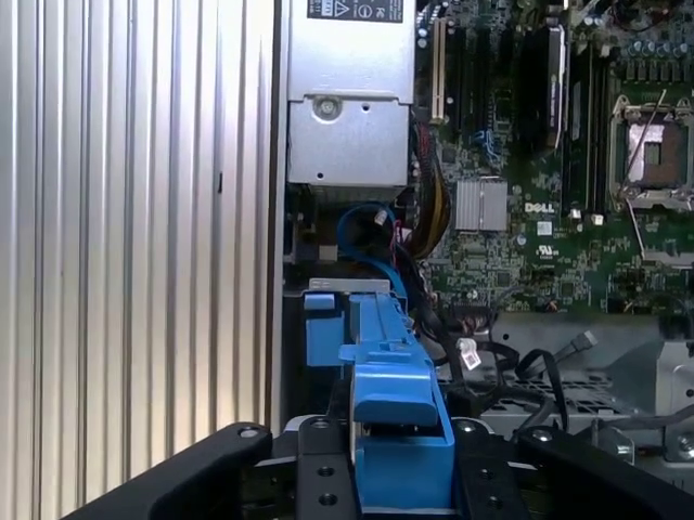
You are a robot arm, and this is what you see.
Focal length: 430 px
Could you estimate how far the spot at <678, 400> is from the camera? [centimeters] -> 29.6 cm
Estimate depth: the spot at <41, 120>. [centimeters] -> 37.5 cm
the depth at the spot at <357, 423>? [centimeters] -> 10.7 cm
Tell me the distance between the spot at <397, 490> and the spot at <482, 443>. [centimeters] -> 2.5 cm
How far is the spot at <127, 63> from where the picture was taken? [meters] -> 0.378 m
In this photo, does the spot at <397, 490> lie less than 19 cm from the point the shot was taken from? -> Yes
